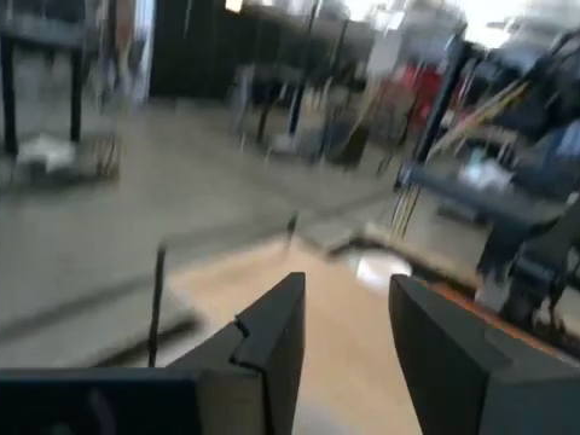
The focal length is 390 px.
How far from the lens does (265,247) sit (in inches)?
19.30

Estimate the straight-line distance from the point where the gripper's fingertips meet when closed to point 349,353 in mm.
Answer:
262

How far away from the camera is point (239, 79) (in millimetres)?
4375

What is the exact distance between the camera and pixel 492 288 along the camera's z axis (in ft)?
2.693

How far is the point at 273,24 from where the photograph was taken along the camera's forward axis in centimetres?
413.4

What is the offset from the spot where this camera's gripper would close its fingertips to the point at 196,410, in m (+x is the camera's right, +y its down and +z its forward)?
(-0.025, -0.003, -0.073)

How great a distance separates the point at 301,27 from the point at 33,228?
126.42 inches

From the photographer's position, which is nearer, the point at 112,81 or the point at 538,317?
the point at 538,317

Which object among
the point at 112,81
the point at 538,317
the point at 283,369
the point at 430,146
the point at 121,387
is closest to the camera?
the point at 121,387

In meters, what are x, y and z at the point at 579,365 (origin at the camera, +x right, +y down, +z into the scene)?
(0.517, 0.264, 0.658)

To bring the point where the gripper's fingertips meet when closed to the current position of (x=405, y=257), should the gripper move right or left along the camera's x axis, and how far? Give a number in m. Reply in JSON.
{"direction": "right", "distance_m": 0.262}

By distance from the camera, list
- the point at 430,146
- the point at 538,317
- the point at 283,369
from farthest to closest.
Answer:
the point at 430,146 > the point at 538,317 > the point at 283,369

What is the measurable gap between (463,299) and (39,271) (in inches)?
74.24

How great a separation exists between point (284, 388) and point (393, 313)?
4.0cm

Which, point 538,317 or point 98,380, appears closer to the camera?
point 98,380

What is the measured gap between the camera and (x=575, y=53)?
0.499 m

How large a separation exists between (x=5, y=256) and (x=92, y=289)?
507mm

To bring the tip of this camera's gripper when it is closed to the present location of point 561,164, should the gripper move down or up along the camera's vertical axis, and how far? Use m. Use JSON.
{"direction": "up", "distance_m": 0.167}

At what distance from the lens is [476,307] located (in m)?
0.790

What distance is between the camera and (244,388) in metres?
0.047

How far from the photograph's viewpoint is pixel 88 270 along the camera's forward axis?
6.402 feet

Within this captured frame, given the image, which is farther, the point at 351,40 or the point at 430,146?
the point at 351,40

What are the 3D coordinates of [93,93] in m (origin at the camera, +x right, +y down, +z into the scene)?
(-1.915, -1.212, 3.941)

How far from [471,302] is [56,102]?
3624mm

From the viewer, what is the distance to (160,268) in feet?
1.321

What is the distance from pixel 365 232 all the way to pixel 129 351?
66.3 cm

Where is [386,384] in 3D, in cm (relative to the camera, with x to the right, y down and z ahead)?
(8.1, 14.0, 32.1)
